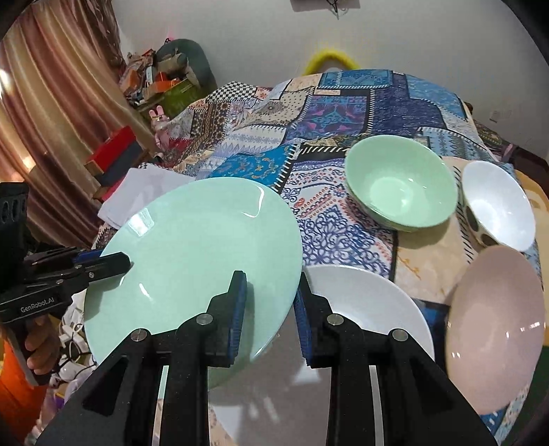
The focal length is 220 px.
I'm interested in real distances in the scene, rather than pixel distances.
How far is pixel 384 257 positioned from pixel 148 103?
1.720 meters

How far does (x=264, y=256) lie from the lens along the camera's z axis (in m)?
0.137

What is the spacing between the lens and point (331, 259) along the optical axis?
21.9 cm

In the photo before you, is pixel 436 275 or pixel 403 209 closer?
pixel 436 275

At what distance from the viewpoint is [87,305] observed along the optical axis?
0.128m

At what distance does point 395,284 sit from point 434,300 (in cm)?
4.8

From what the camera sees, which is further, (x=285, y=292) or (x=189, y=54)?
(x=189, y=54)

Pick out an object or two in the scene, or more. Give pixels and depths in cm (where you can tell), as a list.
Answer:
- white plate (371, 309): 16.9 cm
- pink plate (493, 330)
- pale green plate (199, 260): 15.3 cm
- green bowl (402, 183): 25.9 cm

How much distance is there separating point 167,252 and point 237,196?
0.075m

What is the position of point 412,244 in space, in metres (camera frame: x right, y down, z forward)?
(0.154, 0.023, 0.207)

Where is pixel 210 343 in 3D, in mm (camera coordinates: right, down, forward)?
(-23, 44, 68)

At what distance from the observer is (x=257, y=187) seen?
16.7cm

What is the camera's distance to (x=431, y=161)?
224mm

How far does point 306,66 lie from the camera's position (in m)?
1.190

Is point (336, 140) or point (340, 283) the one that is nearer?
point (340, 283)

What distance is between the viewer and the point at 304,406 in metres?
0.136

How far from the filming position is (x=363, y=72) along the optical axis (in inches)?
22.77
